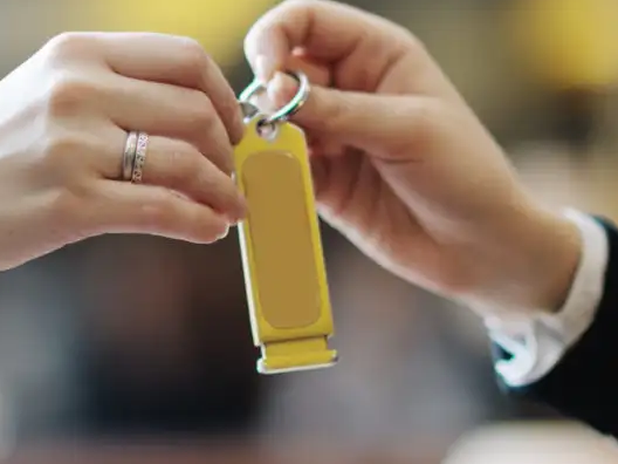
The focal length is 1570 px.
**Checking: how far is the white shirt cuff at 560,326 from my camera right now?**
approximately 25.5 in

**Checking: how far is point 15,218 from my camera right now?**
approximately 20.4 in

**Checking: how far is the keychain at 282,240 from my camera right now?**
approximately 22.6 in

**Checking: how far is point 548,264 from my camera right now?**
approximately 25.2 in

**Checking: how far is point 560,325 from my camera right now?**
approximately 25.5 in

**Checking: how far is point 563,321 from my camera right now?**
approximately 25.5 in

